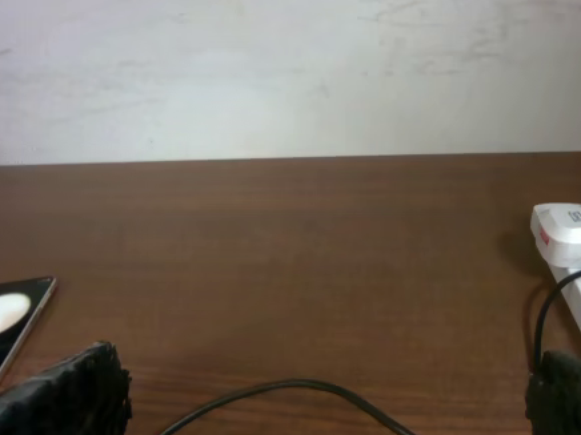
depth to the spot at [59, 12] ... 23.6 inches.
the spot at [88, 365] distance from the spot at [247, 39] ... 21.6 inches.
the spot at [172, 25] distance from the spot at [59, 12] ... 6.2 inches.
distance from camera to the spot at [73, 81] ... 25.5 inches.
